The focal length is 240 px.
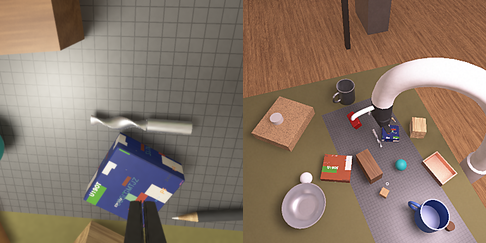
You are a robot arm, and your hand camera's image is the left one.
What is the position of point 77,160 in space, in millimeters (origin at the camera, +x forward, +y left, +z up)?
(230, 43, -38)

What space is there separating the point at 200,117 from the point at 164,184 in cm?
6.5

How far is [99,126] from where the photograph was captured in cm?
21.2

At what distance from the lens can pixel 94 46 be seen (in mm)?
182

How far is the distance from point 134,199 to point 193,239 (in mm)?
106

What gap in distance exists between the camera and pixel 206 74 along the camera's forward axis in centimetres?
18.3

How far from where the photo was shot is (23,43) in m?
0.13

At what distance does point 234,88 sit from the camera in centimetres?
18.5

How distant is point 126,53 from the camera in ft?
0.60

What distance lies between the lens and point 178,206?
242 mm

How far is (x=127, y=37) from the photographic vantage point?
17.7cm

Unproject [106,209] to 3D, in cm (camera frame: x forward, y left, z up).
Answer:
(21.9, 1.4, -8.2)

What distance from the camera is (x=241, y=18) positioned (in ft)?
0.54

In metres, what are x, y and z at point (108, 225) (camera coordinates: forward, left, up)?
(0.265, 0.015, -0.117)
